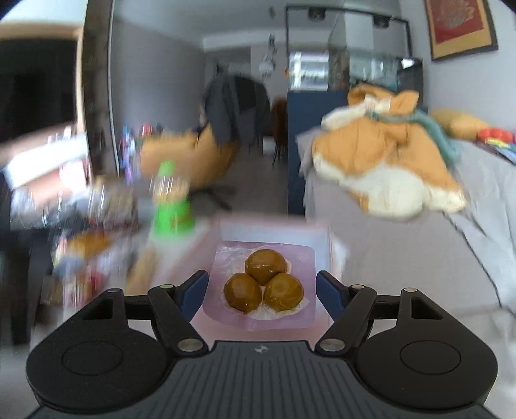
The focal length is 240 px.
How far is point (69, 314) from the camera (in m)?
0.264
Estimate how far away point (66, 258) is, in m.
0.367
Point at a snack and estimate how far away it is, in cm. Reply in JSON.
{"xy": [264, 264], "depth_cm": 14.0}
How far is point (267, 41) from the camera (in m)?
3.981
